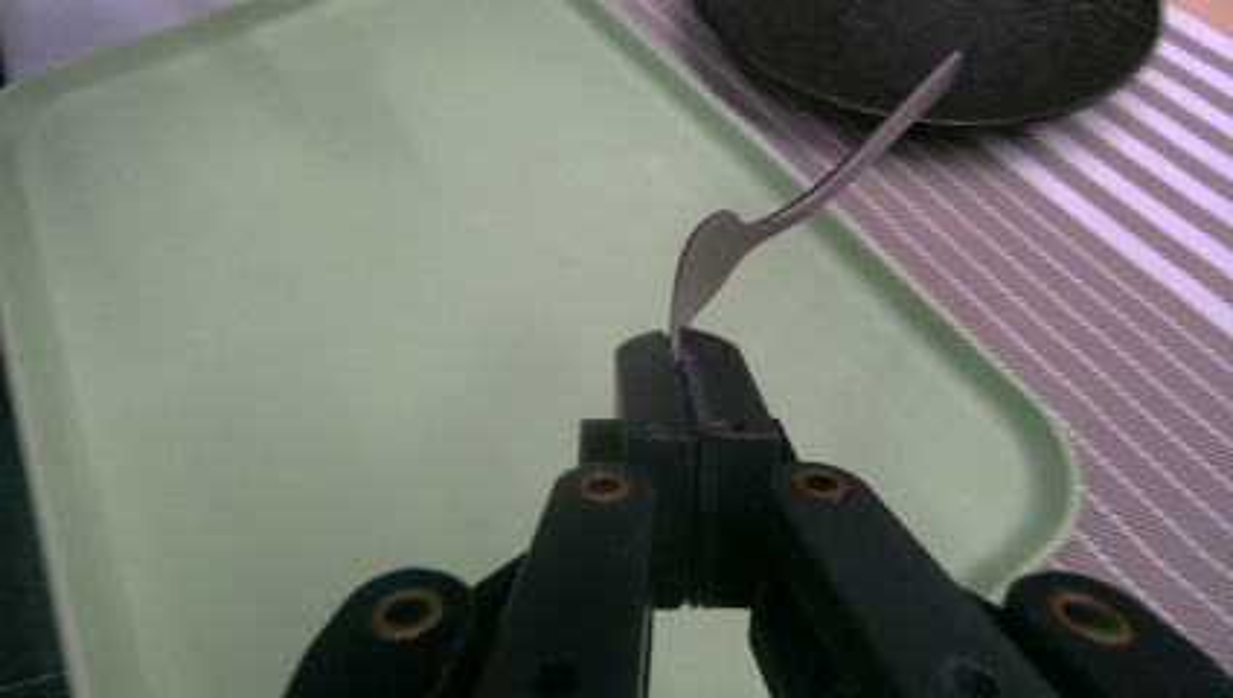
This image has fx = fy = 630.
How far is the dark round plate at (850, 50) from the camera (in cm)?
26.9
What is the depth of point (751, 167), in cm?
25.2
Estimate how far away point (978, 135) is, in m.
0.27
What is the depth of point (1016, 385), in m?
0.20
